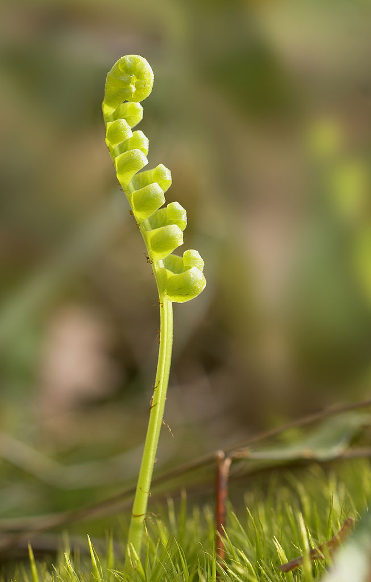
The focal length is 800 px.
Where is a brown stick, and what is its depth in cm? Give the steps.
Pixel: (322, 548)
Edges: (282, 572), (357, 520)
Apparent size = sqrt((357 - 282)**2 + (572 - 520)**2) = 91 px
Actual size ~ 1.4 cm
Depth = focal length * actual size / apparent size = 800 * 1.4 / 91 = 12.3 cm
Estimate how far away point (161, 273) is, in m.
0.13
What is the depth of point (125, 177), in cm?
13.1
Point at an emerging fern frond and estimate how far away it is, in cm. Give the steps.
Pixel: (158, 243)
Edges: (133, 54), (137, 554)
Apparent size = sqrt((137 - 133)**2 + (554 - 54)**2) = 500 px
Actual size ~ 8.1 cm
Depth = focal length * actual size / apparent size = 800 * 8.1 / 500 = 13.0 cm
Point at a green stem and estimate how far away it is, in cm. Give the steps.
Pixel: (151, 426)
Edges: (138, 555), (171, 302)
Apparent size = sqrt((171 - 138)**2 + (555 - 302)**2) = 255 px
Actual size ~ 4.2 cm
Depth = focal length * actual size / apparent size = 800 * 4.2 / 255 = 13.2 cm
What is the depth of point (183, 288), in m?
0.13
